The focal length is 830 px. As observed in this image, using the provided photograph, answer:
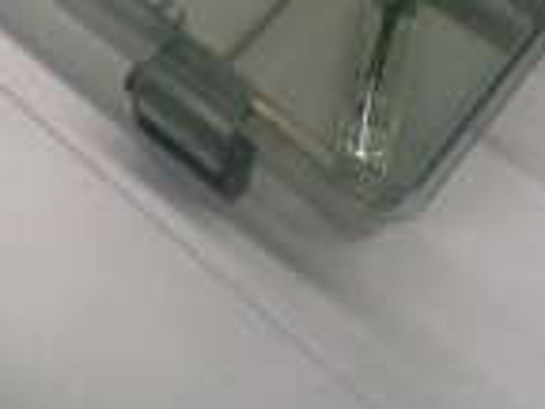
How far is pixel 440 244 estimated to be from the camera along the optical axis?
17.1 centimetres

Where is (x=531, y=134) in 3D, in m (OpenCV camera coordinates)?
(0.054, -0.015, 0.177)

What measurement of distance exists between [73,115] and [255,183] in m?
0.04

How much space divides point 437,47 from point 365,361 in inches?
2.70

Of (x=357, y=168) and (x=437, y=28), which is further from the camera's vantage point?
(x=437, y=28)

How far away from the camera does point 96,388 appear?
161 millimetres

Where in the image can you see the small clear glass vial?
(380, 58)

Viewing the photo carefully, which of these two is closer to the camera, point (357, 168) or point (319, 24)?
point (357, 168)

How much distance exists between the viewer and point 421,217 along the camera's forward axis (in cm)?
17.2

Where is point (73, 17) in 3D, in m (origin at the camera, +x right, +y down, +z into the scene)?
(-0.044, -0.041, 0.175)

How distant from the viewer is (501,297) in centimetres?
16.9

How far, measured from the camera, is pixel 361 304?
16.7cm

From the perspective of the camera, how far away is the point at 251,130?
0.459ft

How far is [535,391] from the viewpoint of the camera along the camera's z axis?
165 millimetres

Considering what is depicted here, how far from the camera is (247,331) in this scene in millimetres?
165

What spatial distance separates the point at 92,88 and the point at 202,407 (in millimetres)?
70

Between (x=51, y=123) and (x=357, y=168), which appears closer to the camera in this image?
(x=357, y=168)

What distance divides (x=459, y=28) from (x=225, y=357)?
0.09 m
